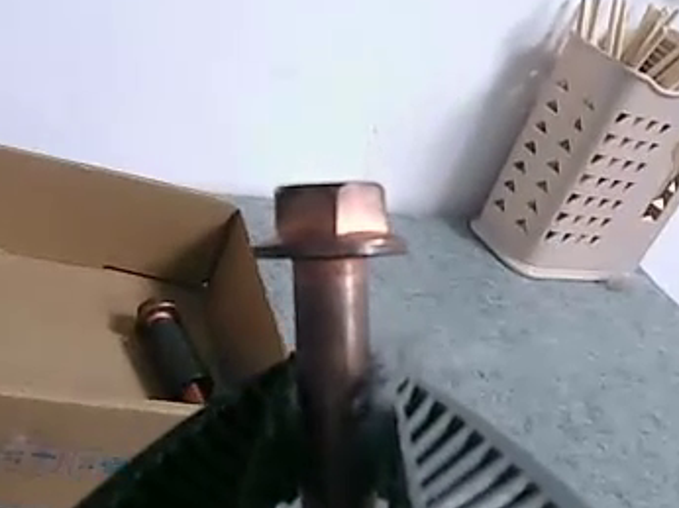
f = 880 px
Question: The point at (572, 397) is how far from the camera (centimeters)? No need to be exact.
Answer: ~50cm

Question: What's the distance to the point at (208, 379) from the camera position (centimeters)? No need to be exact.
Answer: ~36cm

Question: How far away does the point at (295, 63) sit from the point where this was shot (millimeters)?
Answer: ~518mm

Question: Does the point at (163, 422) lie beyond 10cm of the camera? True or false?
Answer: true

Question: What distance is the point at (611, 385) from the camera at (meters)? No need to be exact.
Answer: ~0.53m

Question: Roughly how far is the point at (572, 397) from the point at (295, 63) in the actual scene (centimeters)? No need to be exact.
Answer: ~25cm

